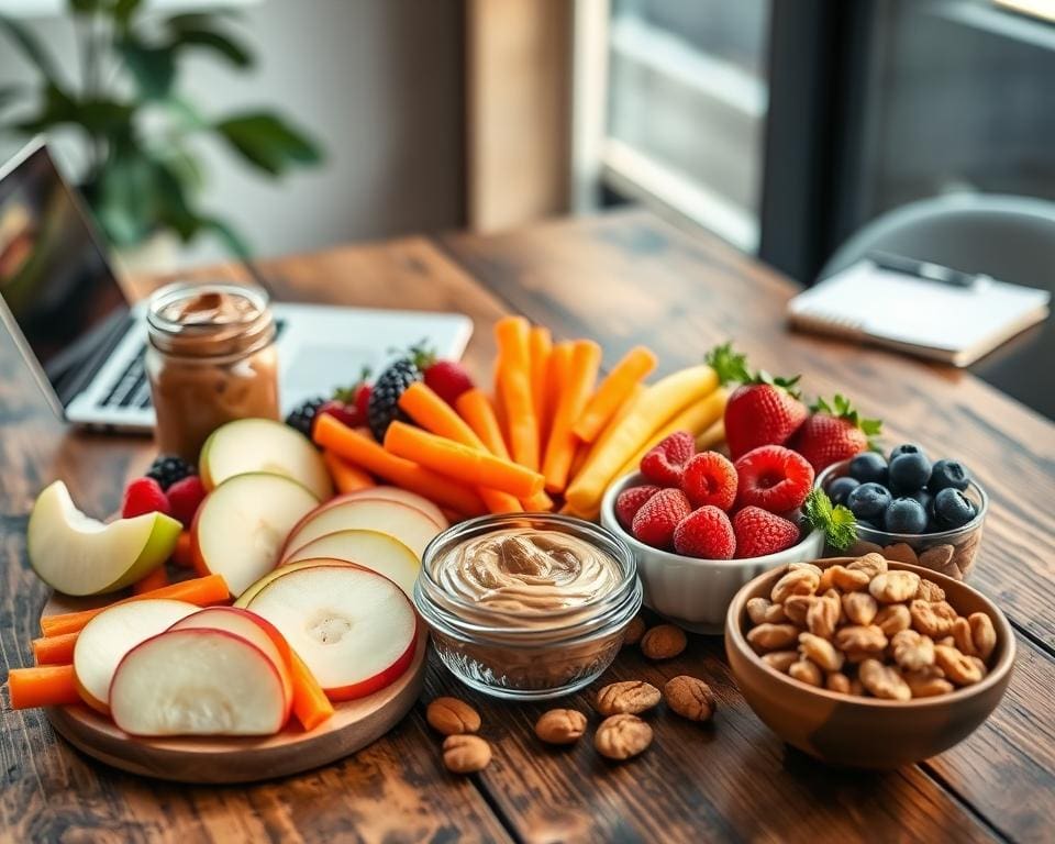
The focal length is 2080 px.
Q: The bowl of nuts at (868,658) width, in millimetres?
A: ~120 millimetres
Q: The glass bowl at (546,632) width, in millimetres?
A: ~95 millimetres
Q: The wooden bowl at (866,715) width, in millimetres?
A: ~110 millimetres
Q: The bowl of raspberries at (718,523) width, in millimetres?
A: ~114 millimetres
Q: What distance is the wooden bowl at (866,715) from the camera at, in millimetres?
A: ~856 millimetres
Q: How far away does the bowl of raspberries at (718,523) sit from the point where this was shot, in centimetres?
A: ~96.5 centimetres
